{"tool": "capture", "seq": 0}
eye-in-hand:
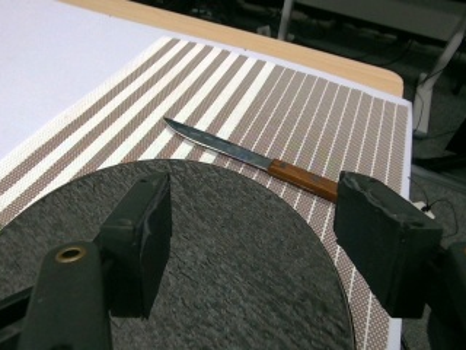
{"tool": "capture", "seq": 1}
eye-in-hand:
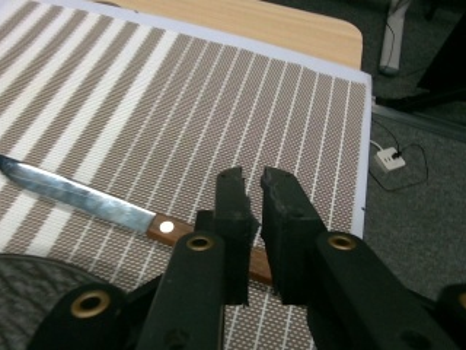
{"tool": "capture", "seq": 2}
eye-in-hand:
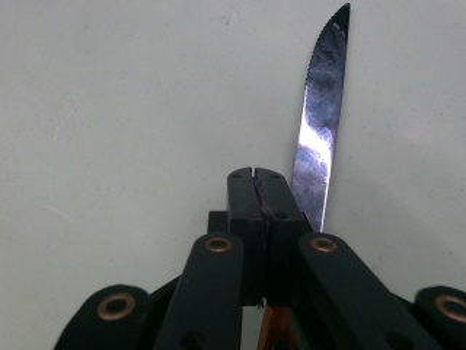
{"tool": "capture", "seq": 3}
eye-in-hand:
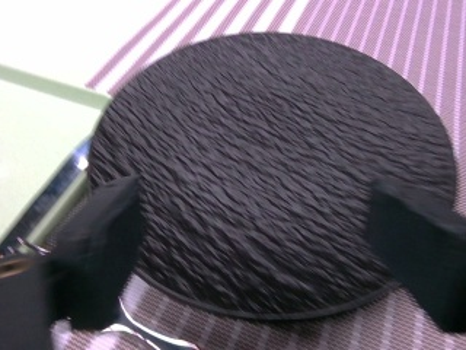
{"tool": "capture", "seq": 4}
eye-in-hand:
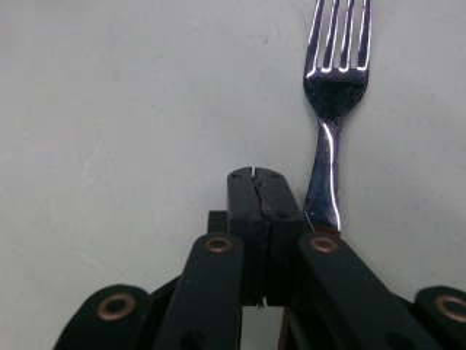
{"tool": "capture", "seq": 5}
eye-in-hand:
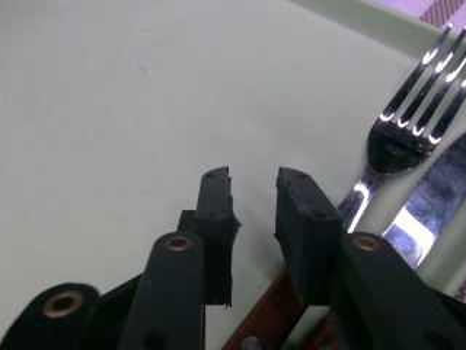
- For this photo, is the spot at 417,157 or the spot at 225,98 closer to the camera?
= spot at 417,157
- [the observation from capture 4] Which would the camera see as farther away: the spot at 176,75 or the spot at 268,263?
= spot at 176,75
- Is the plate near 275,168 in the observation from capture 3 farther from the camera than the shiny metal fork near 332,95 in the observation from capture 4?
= Yes
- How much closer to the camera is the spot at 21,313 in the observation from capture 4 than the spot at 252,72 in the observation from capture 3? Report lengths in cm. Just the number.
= 11.6
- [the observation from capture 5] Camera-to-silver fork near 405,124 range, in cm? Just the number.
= 13.1
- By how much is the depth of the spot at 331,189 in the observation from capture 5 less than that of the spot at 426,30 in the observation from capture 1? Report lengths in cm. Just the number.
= 123.3
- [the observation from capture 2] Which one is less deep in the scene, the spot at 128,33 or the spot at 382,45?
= spot at 382,45
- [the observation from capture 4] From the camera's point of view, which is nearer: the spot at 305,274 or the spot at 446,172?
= spot at 305,274
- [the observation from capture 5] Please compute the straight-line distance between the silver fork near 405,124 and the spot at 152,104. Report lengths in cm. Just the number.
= 11.9
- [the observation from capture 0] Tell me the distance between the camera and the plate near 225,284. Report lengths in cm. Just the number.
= 18.7
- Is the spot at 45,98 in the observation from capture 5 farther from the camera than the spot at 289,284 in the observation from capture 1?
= Yes
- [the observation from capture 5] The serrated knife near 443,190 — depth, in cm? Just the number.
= 11.5
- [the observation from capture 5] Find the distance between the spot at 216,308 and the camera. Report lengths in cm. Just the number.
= 11.7
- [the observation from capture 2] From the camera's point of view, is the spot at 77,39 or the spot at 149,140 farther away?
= spot at 77,39
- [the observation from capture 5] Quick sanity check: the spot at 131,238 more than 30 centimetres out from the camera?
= No
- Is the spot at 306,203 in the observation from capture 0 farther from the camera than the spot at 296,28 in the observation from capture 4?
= Yes
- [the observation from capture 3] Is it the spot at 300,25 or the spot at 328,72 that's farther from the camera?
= spot at 300,25
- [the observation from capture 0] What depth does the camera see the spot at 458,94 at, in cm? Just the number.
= 153.0
